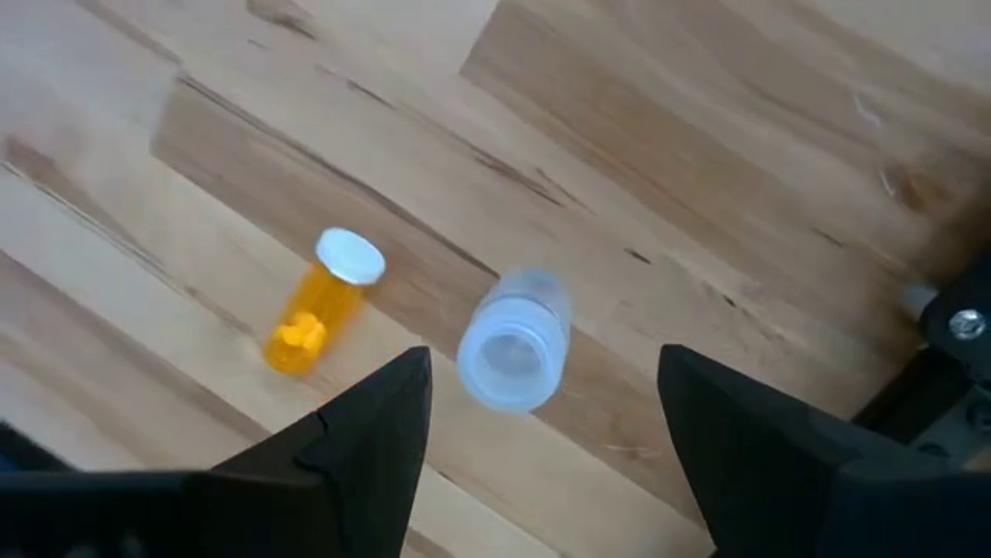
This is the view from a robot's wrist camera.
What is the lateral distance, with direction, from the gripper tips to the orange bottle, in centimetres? left by 8.9 centimetres
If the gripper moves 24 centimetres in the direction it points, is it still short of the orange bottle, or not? nope
